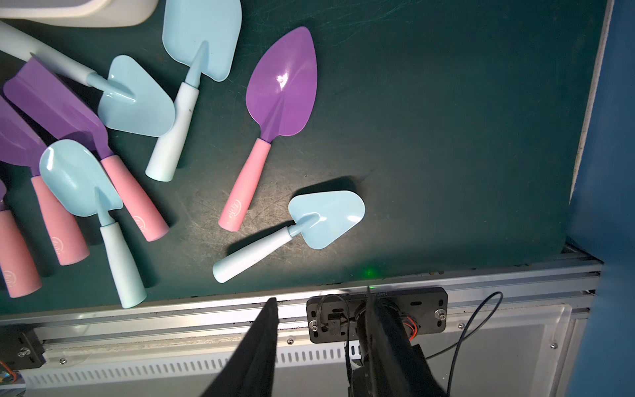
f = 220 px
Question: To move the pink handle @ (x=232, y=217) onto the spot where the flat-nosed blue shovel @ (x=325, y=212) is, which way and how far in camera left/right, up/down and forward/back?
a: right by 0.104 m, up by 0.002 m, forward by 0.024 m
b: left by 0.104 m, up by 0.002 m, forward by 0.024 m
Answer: a

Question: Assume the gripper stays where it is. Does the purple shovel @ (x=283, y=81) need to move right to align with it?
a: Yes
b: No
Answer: a

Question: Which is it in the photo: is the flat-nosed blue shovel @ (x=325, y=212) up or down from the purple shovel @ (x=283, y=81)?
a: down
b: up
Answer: a

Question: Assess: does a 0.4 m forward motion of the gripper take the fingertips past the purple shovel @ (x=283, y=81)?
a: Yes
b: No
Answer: a

